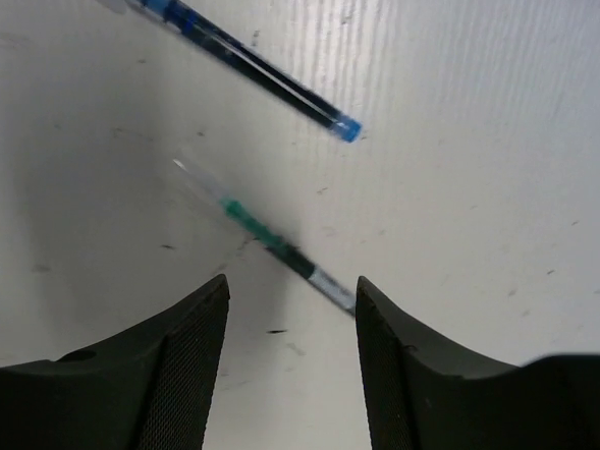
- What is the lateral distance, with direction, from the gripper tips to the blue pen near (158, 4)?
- left 4.6 centimeters
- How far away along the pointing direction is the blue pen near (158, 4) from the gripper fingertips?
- 6.8 centimeters
